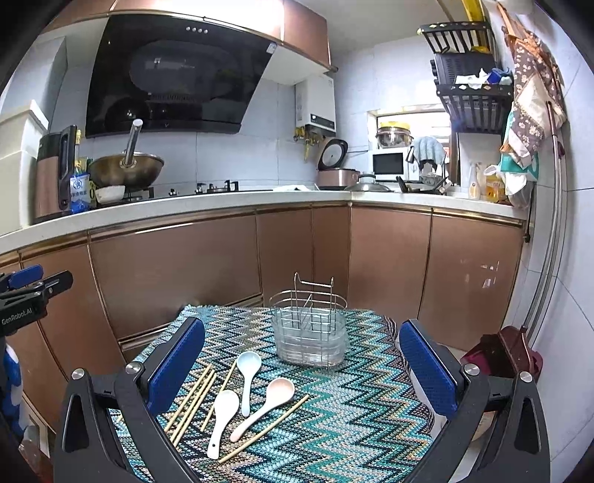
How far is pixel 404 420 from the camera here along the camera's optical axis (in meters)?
0.266

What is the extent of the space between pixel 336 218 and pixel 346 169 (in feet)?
1.929

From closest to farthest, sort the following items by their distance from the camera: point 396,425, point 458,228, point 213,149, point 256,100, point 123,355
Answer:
point 396,425
point 123,355
point 458,228
point 213,149
point 256,100

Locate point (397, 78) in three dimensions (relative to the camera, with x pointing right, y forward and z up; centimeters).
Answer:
(73.1, 127.4, 134.7)

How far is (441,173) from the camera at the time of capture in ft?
3.939

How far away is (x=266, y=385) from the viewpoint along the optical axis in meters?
0.369

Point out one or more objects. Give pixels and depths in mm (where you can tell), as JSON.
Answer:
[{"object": "wire utensil holder", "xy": [308, 331]}, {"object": "light blue spoon", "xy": [248, 375], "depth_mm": 384}, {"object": "dark red dustpan", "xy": [509, 353]}, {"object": "blue zigzag cloth", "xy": [353, 416], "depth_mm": 292}, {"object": "white spoon", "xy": [223, 416], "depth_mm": 282}, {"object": "pink spoon", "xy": [271, 401], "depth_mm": 323}]

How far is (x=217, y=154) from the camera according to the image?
1.174 meters

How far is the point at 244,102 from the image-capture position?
3.417 ft

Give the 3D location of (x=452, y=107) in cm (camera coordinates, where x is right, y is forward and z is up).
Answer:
(74.6, 78.3, 72.4)

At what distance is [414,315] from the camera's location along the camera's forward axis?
1.045 meters

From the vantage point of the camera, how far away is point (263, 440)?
24.9 centimetres

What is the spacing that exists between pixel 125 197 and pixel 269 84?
50.42 inches

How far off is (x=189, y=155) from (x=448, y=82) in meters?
1.408

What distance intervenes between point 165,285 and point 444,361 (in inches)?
27.68

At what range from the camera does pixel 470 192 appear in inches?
42.65

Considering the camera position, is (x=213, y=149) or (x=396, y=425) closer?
(x=396, y=425)

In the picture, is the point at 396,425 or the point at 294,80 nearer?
the point at 396,425
